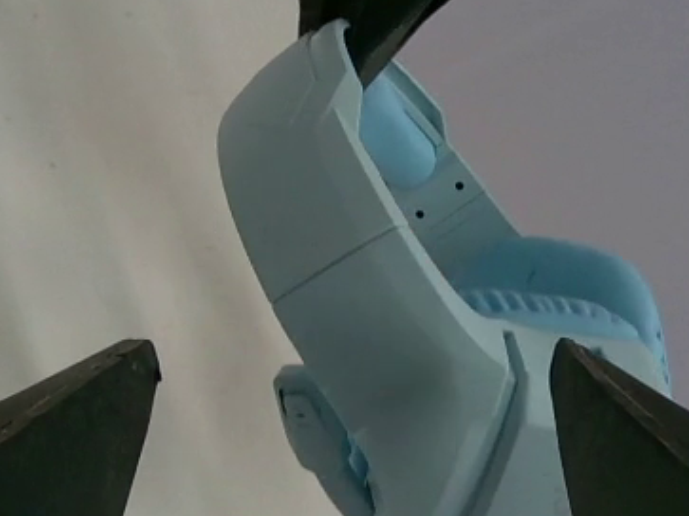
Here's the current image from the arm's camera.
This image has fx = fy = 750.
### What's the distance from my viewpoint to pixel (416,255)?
The depth is 0.180 m.

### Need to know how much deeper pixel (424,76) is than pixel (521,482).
Just about 0.611 m.

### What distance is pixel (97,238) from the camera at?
Roughly 0.416 m from the viewpoint.

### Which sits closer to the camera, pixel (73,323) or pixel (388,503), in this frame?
The nearer one is pixel (388,503).

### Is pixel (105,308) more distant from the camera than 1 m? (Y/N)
N

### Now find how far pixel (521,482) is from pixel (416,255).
Best guess: 0.062 m.

